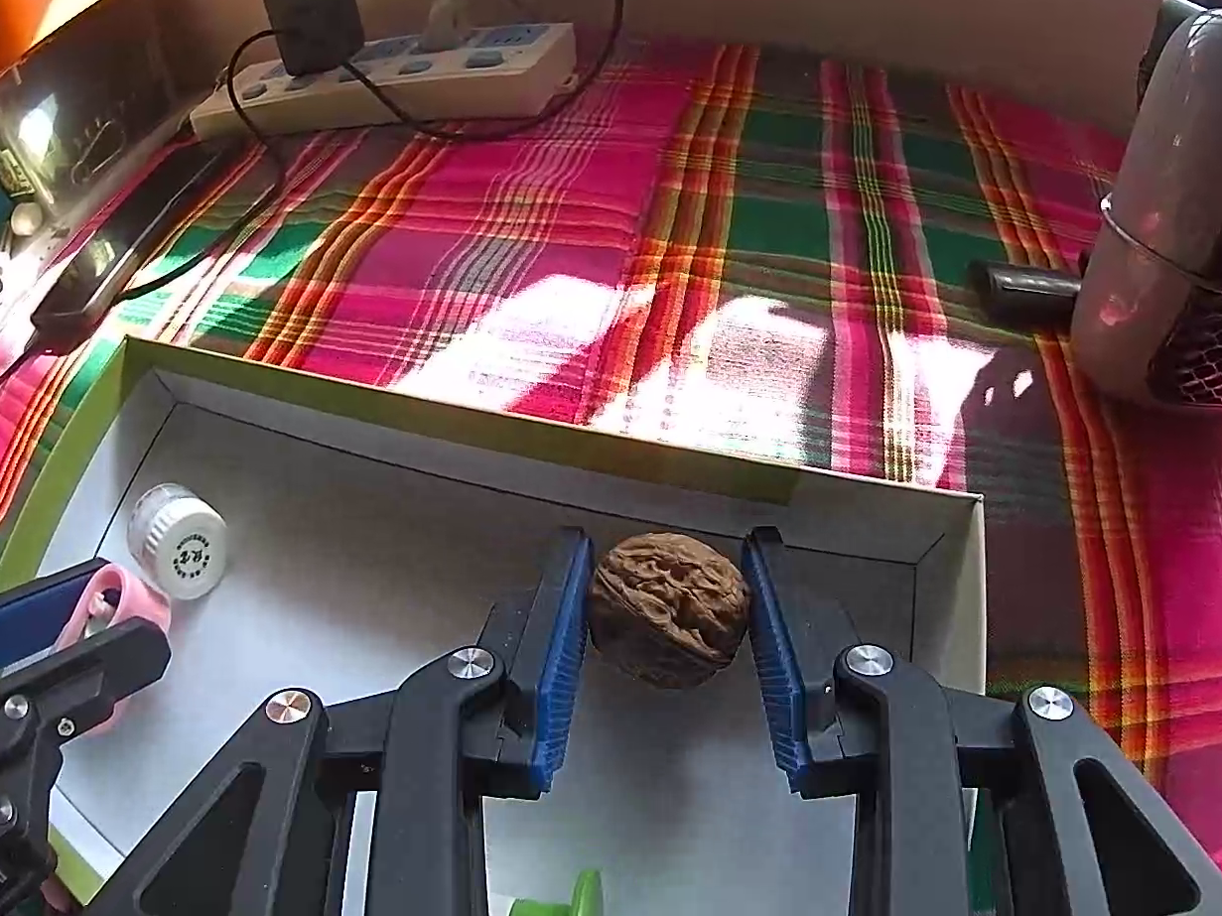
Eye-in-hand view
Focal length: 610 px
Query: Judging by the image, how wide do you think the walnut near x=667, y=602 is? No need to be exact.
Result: That'd be about 30 mm.
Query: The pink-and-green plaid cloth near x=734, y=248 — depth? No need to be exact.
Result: Around 206 mm.
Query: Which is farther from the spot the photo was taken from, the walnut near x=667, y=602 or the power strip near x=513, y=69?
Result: It would be the power strip.
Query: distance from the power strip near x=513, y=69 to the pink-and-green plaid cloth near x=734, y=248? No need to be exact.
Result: Straight line: 146 mm.
